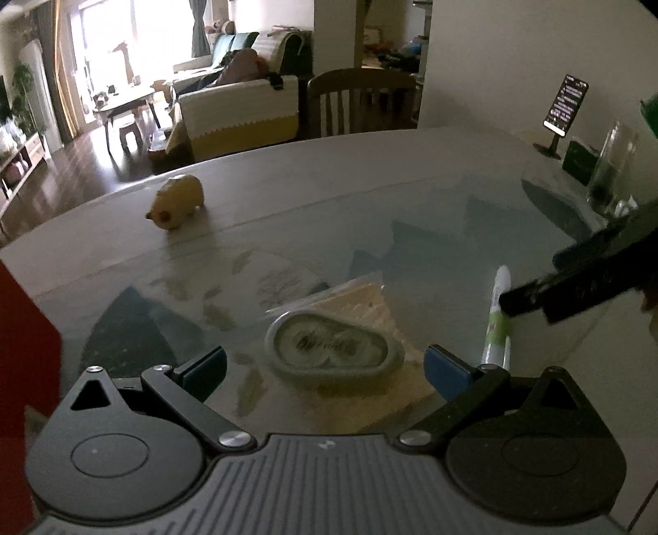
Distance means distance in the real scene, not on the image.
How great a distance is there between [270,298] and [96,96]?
12.244ft

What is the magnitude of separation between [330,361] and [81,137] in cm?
493.3

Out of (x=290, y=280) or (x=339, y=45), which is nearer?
(x=290, y=280)

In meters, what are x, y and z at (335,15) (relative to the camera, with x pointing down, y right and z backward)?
(-1.627, 0.060, -1.425)

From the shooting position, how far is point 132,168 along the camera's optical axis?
2.143 metres

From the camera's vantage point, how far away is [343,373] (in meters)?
0.174

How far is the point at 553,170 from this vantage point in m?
0.494

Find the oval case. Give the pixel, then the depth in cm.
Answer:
[327,347], 18.5 cm

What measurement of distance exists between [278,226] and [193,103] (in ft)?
5.080

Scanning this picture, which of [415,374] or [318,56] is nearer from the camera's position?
[415,374]

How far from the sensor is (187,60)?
10.710ft

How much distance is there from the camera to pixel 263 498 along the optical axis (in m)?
0.041

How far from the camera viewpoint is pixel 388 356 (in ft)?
0.583

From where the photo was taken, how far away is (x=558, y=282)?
0.453ft

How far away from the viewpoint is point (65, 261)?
0.290m

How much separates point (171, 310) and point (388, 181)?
310 millimetres

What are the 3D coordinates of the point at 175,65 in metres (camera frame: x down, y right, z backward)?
(-2.968, -2.112, -3.225)
